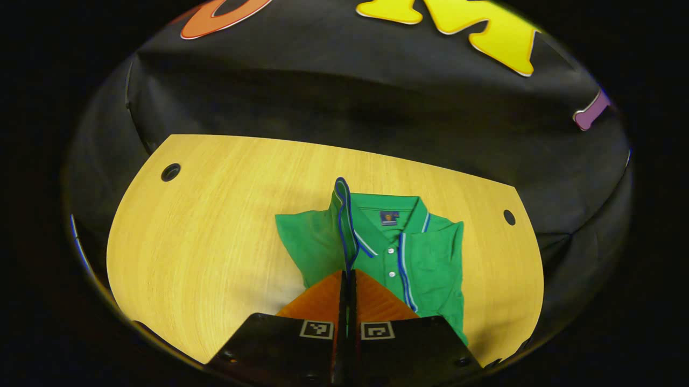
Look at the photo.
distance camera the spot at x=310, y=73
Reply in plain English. The z-distance from the camera to the spot at x=310, y=73 is 20.1 centimetres.
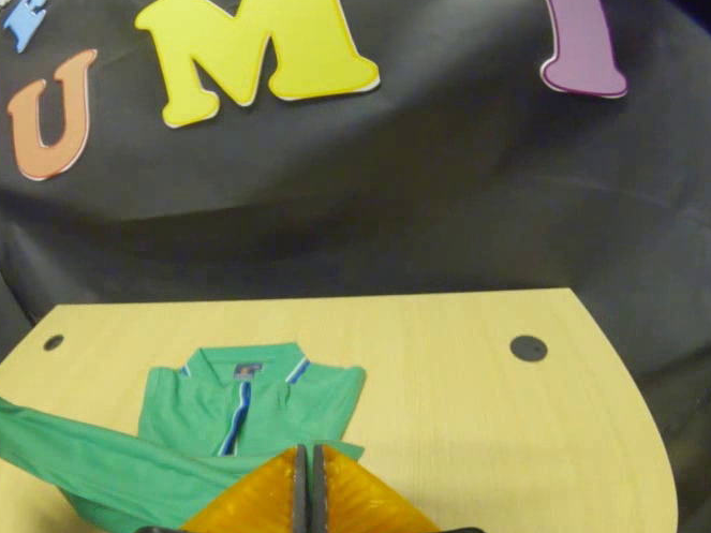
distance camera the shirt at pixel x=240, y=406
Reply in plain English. The z-distance from the camera to the shirt at pixel x=240, y=406 is 33.5 centimetres.
